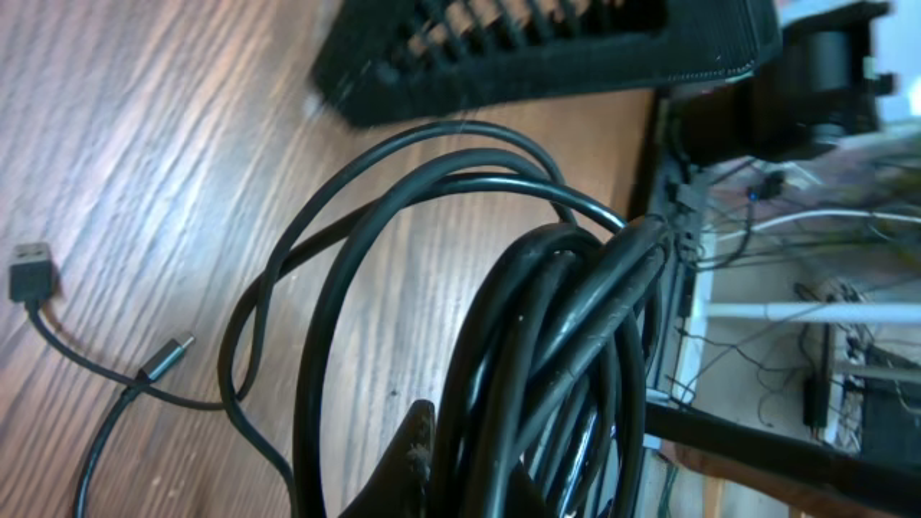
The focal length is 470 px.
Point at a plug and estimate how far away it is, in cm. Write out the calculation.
Position in the image: (30, 266)
Edge pixels: (31, 243), (31, 301)
Apparent size = 301 − 243 = 58 px
Real size ≈ 2.9 cm
Depth = focal length × real size ÷ apparent size = 470 × 2.9 ÷ 58 = 23.5 cm
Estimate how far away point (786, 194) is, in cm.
149.8
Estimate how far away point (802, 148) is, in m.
0.314
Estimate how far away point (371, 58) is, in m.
0.095
